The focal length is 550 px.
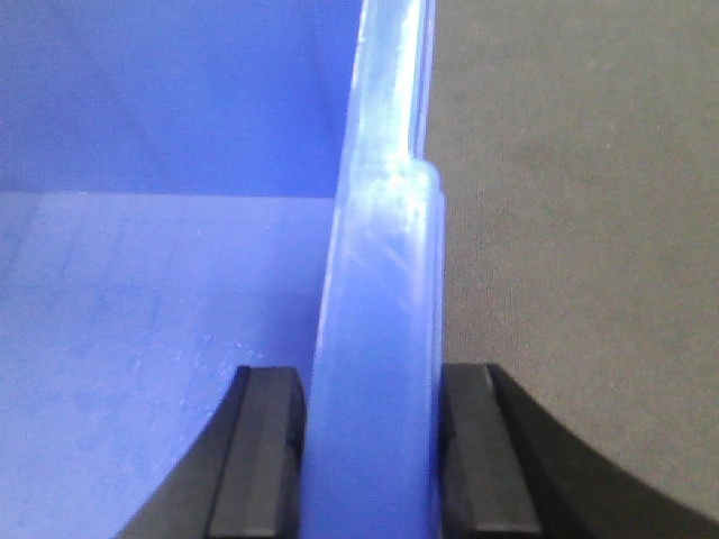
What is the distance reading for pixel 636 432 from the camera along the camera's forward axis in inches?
14.78

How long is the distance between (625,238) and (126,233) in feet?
1.260

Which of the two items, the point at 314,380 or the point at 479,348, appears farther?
the point at 479,348

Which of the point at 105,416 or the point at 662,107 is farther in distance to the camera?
the point at 662,107

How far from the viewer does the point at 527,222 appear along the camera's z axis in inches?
18.92

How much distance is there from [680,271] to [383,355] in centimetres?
42.5

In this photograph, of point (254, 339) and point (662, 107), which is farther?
point (662, 107)

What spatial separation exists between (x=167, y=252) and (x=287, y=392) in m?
0.238

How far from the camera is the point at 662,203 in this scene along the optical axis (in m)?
0.481

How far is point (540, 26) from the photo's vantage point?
0.628 m

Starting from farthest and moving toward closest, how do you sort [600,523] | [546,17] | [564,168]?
[546,17], [564,168], [600,523]

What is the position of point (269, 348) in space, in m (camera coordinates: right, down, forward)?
(-0.044, 0.050, 0.284)

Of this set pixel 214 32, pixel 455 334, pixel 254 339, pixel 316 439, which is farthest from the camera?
pixel 455 334

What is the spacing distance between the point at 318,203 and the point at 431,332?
233 mm

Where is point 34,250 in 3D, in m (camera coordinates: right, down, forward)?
(-0.187, 0.001, 0.328)

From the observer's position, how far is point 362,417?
0.098 metres

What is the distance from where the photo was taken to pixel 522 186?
19.80 inches

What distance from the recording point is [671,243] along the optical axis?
458 mm

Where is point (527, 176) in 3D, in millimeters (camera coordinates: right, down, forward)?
(157, -67, 509)

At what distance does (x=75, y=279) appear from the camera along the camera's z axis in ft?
1.037

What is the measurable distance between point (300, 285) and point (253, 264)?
3.0 centimetres

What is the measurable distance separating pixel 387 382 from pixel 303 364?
189 mm

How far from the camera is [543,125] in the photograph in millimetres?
546
